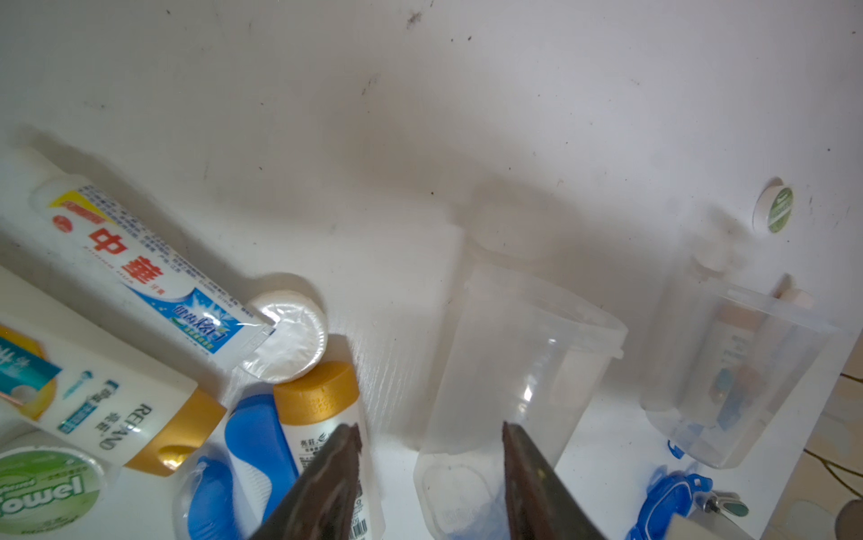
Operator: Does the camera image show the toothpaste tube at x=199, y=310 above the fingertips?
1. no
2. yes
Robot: 2
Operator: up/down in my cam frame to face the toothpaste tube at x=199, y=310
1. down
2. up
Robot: 2
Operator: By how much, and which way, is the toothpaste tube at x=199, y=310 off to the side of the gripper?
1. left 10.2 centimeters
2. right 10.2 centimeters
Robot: 1
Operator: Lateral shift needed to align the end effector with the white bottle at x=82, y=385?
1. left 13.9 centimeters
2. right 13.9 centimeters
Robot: 1
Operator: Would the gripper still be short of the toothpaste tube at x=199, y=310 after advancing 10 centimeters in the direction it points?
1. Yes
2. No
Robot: 2
